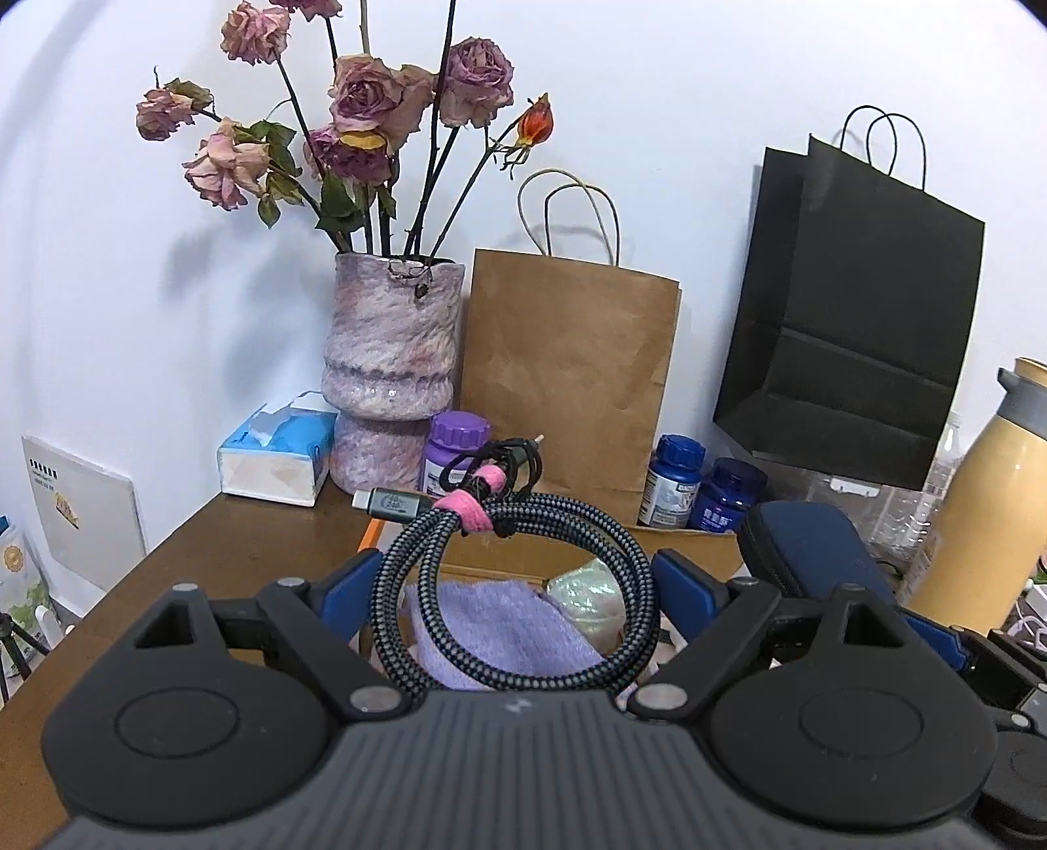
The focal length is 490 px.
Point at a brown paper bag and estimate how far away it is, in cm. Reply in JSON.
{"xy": [568, 343], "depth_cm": 45.3}
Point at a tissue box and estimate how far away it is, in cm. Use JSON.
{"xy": [278, 456], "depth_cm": 41.8}
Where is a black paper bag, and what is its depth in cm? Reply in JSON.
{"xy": [859, 288], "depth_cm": 37.7}
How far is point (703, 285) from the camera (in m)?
0.49
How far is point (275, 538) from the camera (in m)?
0.38
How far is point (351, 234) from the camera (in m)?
0.43
